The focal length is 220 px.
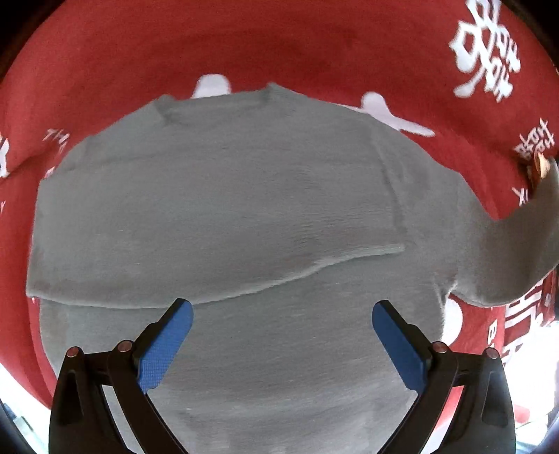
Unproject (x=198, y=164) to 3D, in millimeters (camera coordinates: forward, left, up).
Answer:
(162, 67, 57)

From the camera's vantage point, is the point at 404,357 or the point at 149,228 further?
the point at 149,228

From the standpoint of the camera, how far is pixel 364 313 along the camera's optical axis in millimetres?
147

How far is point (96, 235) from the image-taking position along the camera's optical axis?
13.0 cm

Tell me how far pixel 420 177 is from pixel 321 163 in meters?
0.118

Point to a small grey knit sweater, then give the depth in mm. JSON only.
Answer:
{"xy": [245, 210], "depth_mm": 155}

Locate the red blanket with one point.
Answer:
(314, 45)

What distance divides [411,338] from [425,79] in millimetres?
281

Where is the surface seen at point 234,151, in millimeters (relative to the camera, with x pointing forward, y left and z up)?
(169, 39, 69)

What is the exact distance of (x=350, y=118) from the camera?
198 mm

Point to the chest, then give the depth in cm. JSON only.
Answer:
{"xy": [282, 326], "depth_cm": 13.7}

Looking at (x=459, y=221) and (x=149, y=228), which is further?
(x=459, y=221)

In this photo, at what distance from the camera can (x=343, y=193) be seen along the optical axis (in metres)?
0.170

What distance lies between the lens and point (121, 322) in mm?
121

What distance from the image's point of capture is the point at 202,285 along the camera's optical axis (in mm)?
136

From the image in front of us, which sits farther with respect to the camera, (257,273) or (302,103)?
(302,103)

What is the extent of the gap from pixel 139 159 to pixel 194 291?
0.130 m

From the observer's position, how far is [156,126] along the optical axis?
0.167 meters

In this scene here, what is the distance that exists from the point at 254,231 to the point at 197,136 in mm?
105

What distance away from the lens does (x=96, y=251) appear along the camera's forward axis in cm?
12.6
